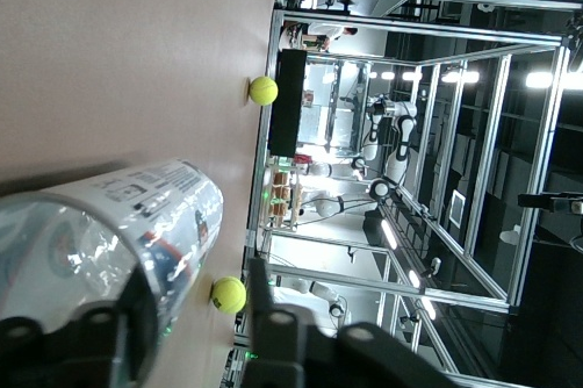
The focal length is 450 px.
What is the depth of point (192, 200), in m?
0.224
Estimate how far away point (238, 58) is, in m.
0.816
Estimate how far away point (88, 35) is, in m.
0.243
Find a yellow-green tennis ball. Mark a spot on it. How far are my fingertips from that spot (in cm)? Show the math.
Where the fingertips would meet: pixel (202, 299), depth ≈ 16.4 cm
Yellow-green tennis ball: pixel (229, 292), depth ≈ 83.9 cm
Ahead = object depth − fingertip depth = 83.9 − 16.4 = 67.5 cm
Right of the fingertips ≈ 0.7 cm
Down from the fingertips ≈ 24.2 cm
Distance = √(ahead² + right² + down²) = √(67.5² + 0.7² + 24.2²) = 71.7 cm
